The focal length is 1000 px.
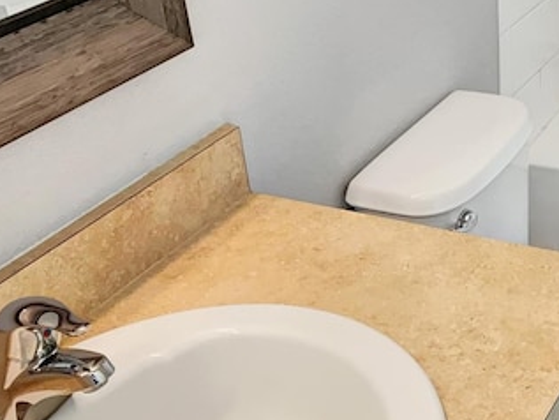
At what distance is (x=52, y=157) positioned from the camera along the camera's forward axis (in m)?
1.03

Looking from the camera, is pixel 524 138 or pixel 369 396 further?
pixel 524 138

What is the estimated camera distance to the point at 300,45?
4.45ft

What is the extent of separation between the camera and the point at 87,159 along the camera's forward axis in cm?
107

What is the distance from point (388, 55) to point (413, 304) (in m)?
0.66

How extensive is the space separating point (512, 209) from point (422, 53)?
30cm

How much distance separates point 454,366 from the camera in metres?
0.90

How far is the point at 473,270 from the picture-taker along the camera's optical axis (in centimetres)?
104

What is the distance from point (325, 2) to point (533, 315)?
0.61m

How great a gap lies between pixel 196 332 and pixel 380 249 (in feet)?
0.78

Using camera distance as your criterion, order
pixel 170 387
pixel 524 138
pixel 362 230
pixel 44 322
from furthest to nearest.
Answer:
pixel 524 138 > pixel 362 230 > pixel 170 387 > pixel 44 322

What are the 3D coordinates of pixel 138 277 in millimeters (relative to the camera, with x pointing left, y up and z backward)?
(155, -75, -1115)

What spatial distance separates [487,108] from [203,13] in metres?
0.61

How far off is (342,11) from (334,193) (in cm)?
26

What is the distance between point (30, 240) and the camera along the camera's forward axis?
3.36 ft

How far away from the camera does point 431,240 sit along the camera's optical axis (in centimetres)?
111

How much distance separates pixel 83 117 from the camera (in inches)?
41.5

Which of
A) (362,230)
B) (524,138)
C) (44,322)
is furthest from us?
(524,138)

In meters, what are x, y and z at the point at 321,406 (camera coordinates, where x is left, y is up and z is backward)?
(-0.04, -0.19, -0.95)

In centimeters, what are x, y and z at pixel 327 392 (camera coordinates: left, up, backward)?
(-5, -17, -94)

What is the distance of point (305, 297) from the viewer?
3.39ft
